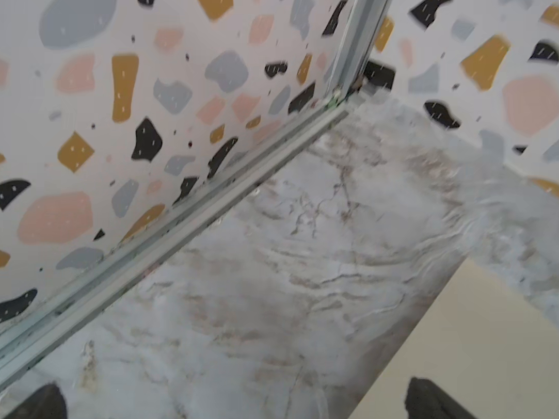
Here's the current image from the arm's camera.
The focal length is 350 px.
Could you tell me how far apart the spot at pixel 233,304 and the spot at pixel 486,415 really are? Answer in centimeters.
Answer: ~19.8 centimeters
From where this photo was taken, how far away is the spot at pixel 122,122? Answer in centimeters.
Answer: Approximately 25.6 centimeters.
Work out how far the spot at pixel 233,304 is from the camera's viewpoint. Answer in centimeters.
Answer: 27.8 centimeters, roughly.
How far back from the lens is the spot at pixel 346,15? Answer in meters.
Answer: Approximately 0.437 meters.
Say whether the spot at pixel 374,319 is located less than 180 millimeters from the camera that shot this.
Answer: no
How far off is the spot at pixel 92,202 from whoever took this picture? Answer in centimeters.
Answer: Close to 27.6 centimeters.
